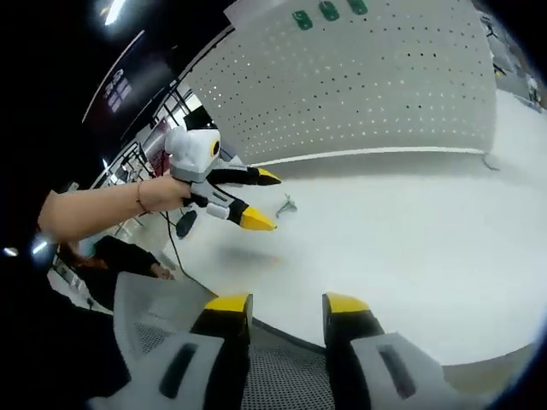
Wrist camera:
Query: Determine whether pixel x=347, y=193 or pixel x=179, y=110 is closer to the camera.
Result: pixel x=347, y=193
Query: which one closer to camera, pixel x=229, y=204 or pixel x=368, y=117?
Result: pixel x=229, y=204
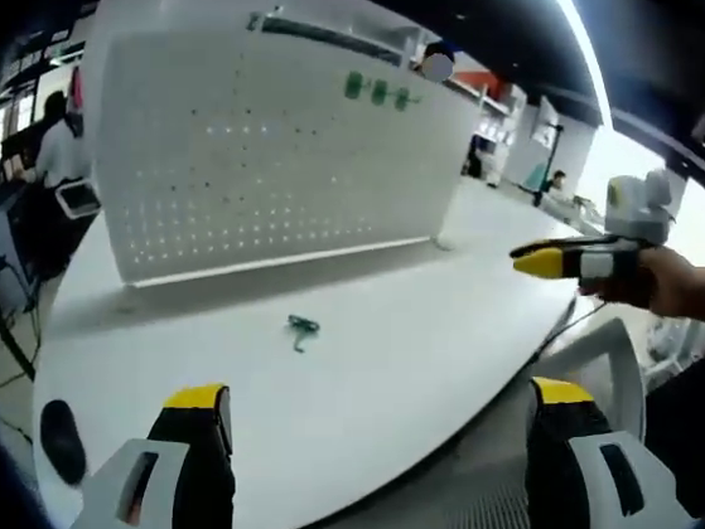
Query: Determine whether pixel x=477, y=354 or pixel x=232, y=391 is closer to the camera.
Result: pixel x=232, y=391
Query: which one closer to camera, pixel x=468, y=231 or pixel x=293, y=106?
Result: pixel x=293, y=106
